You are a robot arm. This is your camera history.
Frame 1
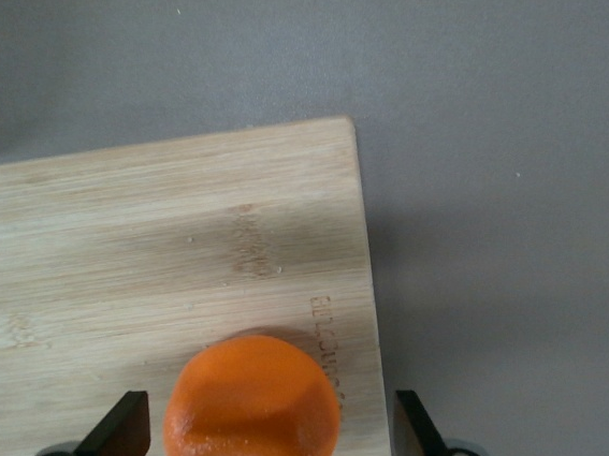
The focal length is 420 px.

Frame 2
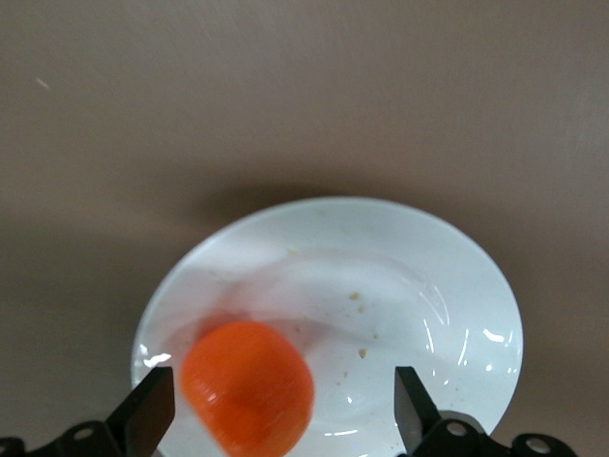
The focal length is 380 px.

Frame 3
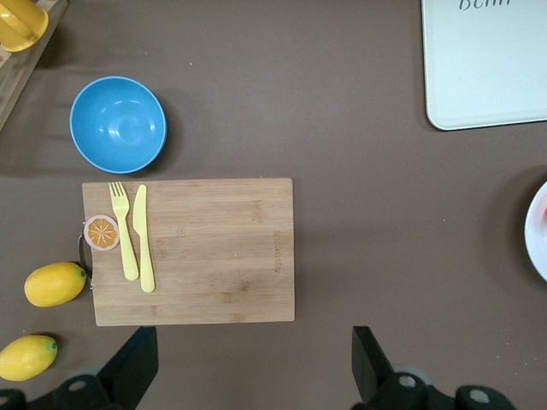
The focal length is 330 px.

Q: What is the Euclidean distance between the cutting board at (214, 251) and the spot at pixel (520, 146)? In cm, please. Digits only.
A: 52.8
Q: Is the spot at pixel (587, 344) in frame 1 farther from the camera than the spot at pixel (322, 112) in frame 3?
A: no
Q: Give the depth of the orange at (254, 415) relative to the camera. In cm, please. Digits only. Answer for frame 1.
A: 15.1
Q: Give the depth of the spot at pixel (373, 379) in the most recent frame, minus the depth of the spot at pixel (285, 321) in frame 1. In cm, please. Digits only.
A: -9.2
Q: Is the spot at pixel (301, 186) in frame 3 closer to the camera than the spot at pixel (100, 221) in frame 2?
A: no
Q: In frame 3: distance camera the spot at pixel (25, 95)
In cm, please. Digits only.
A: 50.8
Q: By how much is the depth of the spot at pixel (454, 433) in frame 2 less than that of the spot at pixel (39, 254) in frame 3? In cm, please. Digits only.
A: 44.0
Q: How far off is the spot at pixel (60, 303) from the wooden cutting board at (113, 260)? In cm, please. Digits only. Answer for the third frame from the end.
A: 3.6
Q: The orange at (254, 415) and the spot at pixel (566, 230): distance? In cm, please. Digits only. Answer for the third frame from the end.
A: 18.1
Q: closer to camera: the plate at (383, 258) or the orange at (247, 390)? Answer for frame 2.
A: orange
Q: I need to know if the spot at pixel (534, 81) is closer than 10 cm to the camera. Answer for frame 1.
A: no
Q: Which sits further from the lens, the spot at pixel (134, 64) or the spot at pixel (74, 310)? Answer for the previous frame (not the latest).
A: spot at pixel (74, 310)
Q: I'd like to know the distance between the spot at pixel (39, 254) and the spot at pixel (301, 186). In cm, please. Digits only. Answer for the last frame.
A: 44.4
